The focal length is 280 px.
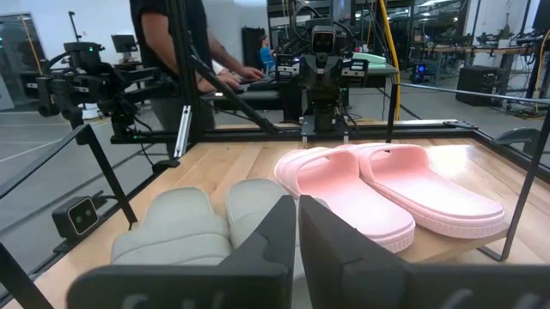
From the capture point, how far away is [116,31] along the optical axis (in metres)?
5.366

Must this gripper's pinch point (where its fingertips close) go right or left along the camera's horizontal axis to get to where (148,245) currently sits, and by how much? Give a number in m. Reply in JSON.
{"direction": "left", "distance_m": 0.114}

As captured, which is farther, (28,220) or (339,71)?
(28,220)

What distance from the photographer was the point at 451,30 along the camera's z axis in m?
4.336

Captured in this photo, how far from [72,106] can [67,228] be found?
0.416 meters

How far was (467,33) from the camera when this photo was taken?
421.8 centimetres

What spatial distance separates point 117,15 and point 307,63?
6.199m

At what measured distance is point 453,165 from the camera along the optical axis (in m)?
0.562

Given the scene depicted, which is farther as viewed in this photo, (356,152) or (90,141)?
(356,152)

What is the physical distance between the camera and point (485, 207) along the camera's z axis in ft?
0.927

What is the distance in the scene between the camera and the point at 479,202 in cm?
29.5

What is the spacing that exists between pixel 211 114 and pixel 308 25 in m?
0.409

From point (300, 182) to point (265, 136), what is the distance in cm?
44.6

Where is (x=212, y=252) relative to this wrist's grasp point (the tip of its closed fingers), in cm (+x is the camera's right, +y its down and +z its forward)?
(-5.9, 5.9, 11.7)

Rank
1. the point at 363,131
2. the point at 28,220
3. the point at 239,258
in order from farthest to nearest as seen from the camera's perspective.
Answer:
1. the point at 28,220
2. the point at 363,131
3. the point at 239,258

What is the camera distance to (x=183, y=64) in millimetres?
733

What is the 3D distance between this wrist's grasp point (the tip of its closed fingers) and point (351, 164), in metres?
0.281

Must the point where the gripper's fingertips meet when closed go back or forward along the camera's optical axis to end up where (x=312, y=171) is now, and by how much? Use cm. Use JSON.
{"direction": "forward", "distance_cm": 25.3}

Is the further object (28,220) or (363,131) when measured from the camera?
(28,220)

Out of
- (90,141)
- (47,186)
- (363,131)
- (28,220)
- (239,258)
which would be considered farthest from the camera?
(47,186)

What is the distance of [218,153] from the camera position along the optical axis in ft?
2.364

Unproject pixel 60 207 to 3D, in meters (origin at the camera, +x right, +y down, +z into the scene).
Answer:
(-0.310, 0.073, 0.404)

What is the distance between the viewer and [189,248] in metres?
0.231

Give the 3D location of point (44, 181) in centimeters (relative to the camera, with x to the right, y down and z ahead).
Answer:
(-236.0, 25.2, 285.5)

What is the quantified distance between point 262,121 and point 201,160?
20.7cm

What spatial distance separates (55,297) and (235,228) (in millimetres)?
229

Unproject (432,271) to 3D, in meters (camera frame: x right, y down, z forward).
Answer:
(0.021, 0.015, 0.036)
